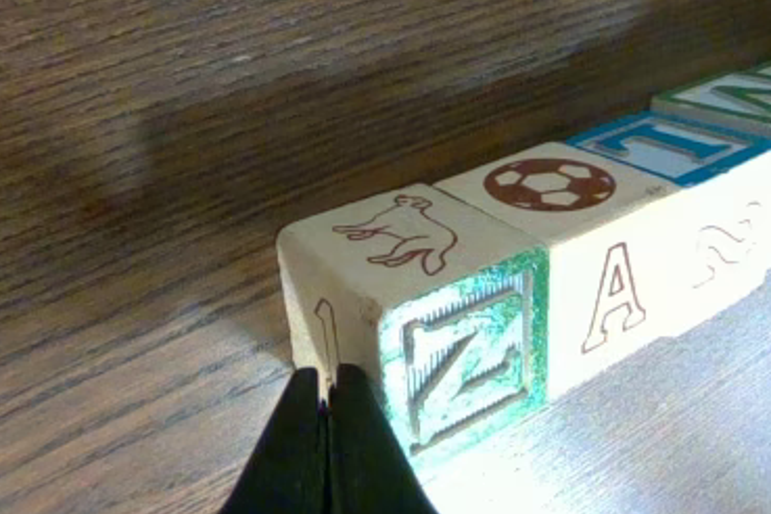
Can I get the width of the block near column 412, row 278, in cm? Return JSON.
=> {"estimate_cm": 4.1}
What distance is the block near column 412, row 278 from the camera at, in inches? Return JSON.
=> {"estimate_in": 3.7}
